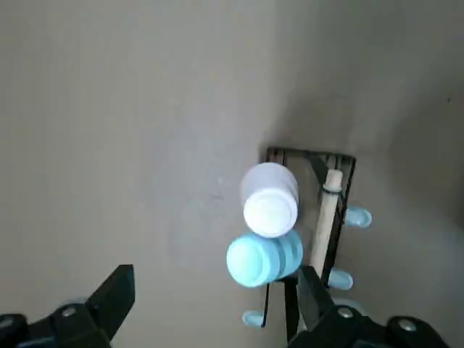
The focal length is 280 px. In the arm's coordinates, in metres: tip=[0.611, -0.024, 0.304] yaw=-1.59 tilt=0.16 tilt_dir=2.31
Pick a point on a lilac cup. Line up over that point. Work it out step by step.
Lilac cup: pixel (270, 198)
Going straight down, the gripper lands at: (245, 188)
Gap right in the picture ≈ 0.028 m
Gap up in the picture ≈ 0.001 m
Picture right, in the arm's axes = (cos(yaw), sin(yaw)) = (cos(-1.59), sin(-1.59)) = (-0.019, -1.000)
Picture up, in the arm's axes = (-sin(yaw), cos(yaw)) = (1.000, -0.019)
Move = gap right * picture right + gap up * picture up = 0.028 * (-0.019, -1.000) + 0.001 * (1.000, -0.019) = (0.000, -0.028) m
New position = tip + move = (0.611, -0.024) + (0.000, -0.028) = (0.611, -0.052) m
Length of the move = sqrt(0.000^2 + (-0.028)^2) = 0.028 m
Lined up before moving (within 0.02 m)? 0.028 >= 0.02, so no
